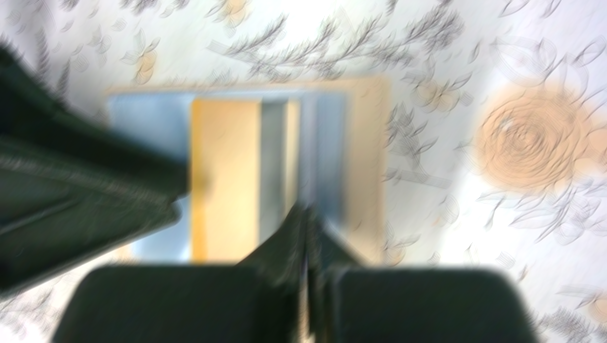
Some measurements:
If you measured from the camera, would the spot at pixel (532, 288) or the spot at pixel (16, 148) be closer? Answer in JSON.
{"value": "spot at pixel (16, 148)"}
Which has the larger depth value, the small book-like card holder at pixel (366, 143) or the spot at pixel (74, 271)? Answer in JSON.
{"value": "spot at pixel (74, 271)"}
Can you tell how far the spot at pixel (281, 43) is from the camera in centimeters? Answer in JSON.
{"value_cm": 15.4}
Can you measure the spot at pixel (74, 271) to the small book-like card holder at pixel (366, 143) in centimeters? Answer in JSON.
{"value_cm": 20.9}
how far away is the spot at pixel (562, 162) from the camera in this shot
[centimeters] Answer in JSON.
{"value_cm": 12.9}
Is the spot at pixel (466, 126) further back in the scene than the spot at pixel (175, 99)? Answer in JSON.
{"value": false}
